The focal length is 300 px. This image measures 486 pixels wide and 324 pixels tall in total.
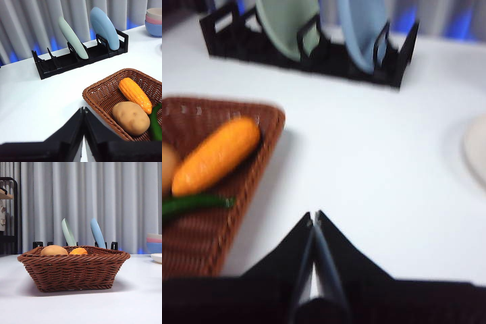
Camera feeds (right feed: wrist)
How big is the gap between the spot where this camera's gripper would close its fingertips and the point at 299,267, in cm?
3.9

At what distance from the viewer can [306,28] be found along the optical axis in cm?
54.2

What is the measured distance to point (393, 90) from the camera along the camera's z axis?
525 mm

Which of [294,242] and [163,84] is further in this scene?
[163,84]

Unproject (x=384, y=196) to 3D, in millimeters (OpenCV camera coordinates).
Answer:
(73, 42, 368)

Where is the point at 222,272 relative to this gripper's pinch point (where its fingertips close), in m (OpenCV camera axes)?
(-0.099, 0.082, 0.179)

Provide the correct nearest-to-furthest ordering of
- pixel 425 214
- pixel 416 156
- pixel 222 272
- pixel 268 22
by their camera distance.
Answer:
1. pixel 222 272
2. pixel 425 214
3. pixel 416 156
4. pixel 268 22

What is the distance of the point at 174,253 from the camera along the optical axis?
0.302 metres

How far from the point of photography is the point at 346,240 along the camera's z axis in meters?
0.100

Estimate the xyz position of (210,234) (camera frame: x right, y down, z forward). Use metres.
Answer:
(-0.119, 0.076, 0.317)

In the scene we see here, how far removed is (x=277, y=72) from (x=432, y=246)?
412 millimetres

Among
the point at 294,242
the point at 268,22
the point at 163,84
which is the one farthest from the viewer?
the point at 163,84

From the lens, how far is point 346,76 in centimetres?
54.3

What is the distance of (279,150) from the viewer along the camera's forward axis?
42.6 cm

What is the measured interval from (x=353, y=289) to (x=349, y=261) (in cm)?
2.4

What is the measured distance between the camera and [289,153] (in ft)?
1.379

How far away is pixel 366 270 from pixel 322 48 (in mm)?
561

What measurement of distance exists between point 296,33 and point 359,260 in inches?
20.06

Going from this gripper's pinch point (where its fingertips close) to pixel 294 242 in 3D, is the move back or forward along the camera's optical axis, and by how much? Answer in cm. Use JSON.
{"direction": "back", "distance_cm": 2.4}

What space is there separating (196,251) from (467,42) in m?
0.638

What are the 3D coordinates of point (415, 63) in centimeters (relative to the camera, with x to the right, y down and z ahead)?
(17.5, -18.9, 58.8)

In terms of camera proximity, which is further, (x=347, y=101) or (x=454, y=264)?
(x=347, y=101)

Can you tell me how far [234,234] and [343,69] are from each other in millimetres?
370

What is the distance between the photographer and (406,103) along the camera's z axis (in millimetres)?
499

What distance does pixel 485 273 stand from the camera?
0.303m

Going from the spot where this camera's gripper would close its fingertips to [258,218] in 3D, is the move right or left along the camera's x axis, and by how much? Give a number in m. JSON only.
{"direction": "left", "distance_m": 0.072}

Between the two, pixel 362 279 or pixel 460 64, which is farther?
pixel 460 64
